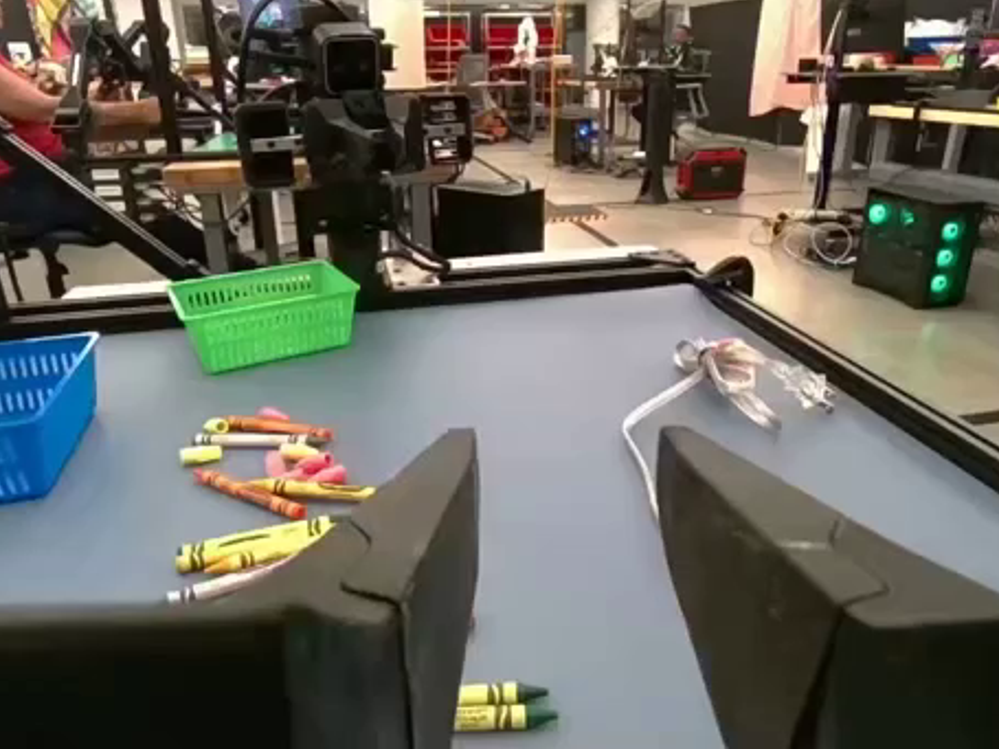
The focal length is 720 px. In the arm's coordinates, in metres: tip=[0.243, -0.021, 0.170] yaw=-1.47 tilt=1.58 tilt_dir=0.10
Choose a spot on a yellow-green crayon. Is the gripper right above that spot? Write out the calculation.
Yellow-green crayon: at (479, 717)
Where the gripper would land: below the image
Gap right in the image ≈ -0.022 m
Gap up in the image ≈ 0.116 m
Image right, in the arm's axes = (cos(yaw), sin(yaw)) = (cos(-1.47), sin(-1.47)) = (0.101, -0.995)
Image up, in the arm's axes = (-sin(yaw), cos(yaw)) = (0.995, 0.101)
Move = gap right · image right + gap up · image up = -0.022 · (0.101, -0.995) + 0.116 · (0.995, 0.101) = (0.113, 0.034) m
Goal = tip + move = (0.243, -0.021) + (0.113, 0.034) = (0.356, 0.013) m
Distance to move = √(0.113² + 0.034²) = 0.118 m
Lined up (within 0.02 m)? 0.118 ≥ 0.02, so no
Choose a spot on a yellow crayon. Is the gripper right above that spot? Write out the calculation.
Yellow crayon: at (297, 488)
Where the gripper would land: below the image
Gap right in the image ≈ -0.135 m
Gap up in the image ≈ 0.274 m
Image right, in the arm's axes = (cos(yaw), sin(yaw)) = (cos(-1.47), sin(-1.47)) = (0.101, -0.995)
Image up, in the arm's axes = (-sin(yaw), cos(yaw)) = (0.995, 0.101)
Move = gap right · image right + gap up · image up = -0.135 · (0.101, -0.995) + 0.274 · (0.995, 0.101) = (0.259, 0.162) m
Goal = tip + move = (0.243, -0.021) + (0.259, 0.162) = (0.502, 0.141) m
Distance to move = √(0.259² + 0.162²) = 0.305 m
Lined up (within 0.02 m)? 0.305 ≥ 0.02, so no
